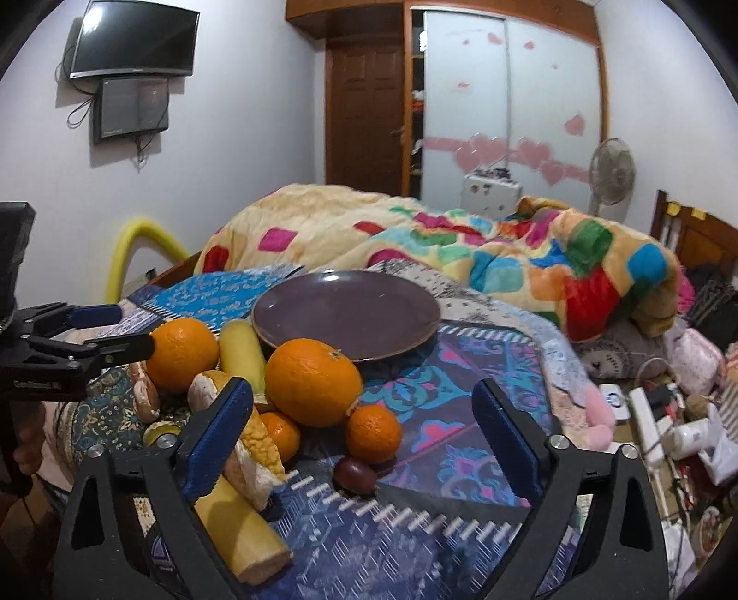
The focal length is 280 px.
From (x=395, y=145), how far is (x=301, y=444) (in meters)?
2.69

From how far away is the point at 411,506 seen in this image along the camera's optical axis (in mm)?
131

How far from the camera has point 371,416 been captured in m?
0.16

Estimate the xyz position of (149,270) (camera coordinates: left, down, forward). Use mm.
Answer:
(1041, -176, 1124)

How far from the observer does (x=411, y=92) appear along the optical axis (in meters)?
1.60

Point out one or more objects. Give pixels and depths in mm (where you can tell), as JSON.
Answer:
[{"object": "small tangerine", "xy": [373, 434], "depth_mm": 148}, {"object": "small dark fruit", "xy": [355, 473], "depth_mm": 139}, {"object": "wall TV", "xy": [134, 41]}]

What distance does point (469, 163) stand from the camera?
1734 millimetres

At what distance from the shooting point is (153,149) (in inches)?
37.39

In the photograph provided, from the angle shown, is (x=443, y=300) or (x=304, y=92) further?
(x=304, y=92)

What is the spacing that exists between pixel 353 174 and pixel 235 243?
2203 mm

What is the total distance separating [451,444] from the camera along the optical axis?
0.550 ft

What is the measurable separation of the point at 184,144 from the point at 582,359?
182.7 centimetres

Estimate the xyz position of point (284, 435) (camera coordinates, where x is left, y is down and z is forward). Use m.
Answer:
(0.043, 0.074, 0.147)

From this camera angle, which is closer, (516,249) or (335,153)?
(516,249)

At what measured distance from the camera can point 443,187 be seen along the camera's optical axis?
1875 mm

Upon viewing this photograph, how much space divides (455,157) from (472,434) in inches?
80.18

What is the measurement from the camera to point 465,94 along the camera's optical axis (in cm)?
149.5
